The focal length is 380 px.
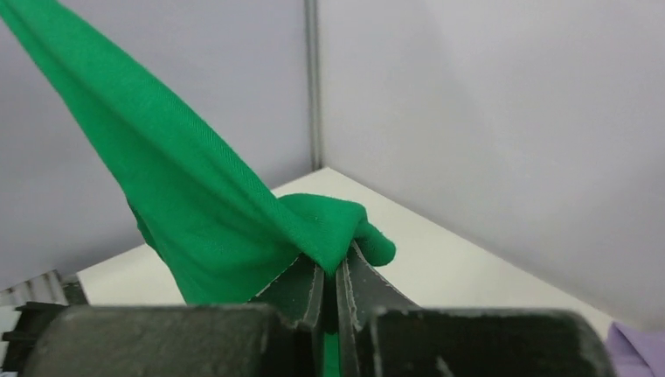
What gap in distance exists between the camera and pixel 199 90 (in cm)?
88.6

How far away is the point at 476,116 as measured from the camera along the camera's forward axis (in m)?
0.767

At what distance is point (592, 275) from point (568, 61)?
0.393 m

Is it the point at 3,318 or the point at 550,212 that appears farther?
the point at 550,212

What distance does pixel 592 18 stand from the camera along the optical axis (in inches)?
22.49

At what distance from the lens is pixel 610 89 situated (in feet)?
1.918

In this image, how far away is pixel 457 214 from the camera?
34.66 inches

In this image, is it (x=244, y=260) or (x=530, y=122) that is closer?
(x=244, y=260)

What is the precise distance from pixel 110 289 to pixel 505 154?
2.729 ft

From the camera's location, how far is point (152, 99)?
12.4cm

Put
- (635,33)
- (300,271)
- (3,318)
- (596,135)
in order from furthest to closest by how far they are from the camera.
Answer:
(596,135), (635,33), (3,318), (300,271)

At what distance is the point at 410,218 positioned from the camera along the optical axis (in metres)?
0.923

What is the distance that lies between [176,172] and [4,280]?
88.1 centimetres

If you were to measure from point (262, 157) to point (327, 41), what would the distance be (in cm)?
36.5

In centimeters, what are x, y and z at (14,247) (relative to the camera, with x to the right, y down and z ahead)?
(-63.2, 11.7, 74.6)

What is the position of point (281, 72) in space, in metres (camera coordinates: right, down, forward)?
(-0.137, -0.313, 1.022)

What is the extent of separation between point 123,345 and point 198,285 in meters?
0.146

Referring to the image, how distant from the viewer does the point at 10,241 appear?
0.740 meters

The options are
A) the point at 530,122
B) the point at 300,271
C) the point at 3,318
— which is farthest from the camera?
the point at 530,122

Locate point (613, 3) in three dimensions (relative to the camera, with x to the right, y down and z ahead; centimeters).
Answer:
(41.1, -27.1, 54.7)

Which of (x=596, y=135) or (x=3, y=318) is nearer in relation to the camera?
(x=3, y=318)

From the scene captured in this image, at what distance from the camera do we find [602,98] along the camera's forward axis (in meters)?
0.596

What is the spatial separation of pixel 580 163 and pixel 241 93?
2.493ft
